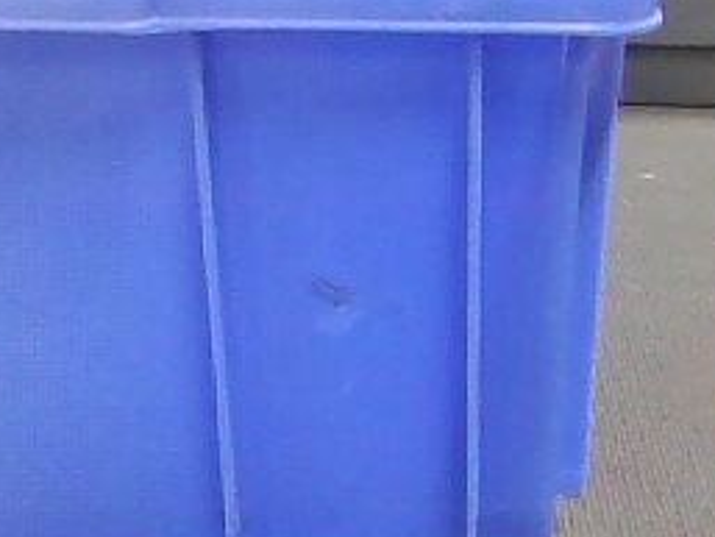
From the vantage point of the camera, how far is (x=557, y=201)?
0.336 meters

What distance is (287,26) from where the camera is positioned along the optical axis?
31.5cm

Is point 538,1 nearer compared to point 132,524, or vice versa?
point 538,1

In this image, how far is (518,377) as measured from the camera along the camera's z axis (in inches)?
13.92

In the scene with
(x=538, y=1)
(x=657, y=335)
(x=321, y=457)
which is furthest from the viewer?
(x=657, y=335)

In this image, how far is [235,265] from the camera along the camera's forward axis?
34.5 cm

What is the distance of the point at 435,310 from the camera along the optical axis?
1.142 feet

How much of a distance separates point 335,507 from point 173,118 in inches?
4.54

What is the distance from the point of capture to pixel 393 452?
1.196 feet

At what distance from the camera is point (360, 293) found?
0.347m

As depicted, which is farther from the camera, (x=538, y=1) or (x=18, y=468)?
(x=18, y=468)

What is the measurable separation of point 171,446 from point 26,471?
0.132ft

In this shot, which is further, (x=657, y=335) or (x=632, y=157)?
(x=632, y=157)

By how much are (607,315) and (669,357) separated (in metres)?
0.048

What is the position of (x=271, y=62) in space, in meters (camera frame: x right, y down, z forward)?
(-0.020, -0.048, 0.325)

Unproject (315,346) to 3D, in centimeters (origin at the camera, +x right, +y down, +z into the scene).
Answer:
(-1.1, 2.0, 35.3)

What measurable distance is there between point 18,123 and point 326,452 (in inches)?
4.51

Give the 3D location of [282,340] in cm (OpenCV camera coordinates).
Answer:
(-1.9, 1.9, 35.3)

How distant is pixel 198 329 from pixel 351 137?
65 mm

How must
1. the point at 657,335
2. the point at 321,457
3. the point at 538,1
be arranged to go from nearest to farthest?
the point at 538,1
the point at 321,457
the point at 657,335

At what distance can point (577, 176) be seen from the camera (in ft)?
1.106

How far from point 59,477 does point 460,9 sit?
0.546 ft

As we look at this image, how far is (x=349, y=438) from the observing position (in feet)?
1.193
